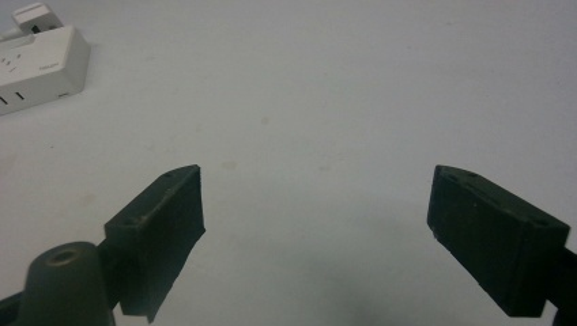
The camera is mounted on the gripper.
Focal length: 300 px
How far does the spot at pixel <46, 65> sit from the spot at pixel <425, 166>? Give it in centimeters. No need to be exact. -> About 29 cm.
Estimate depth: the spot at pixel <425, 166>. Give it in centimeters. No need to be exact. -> About 15 cm.
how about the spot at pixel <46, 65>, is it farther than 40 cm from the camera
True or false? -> False.
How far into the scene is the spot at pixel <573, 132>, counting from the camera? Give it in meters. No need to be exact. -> About 0.16 m.
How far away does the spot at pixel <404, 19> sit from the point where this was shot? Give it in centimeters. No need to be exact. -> About 26 cm.
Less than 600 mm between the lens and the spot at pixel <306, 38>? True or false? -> True.
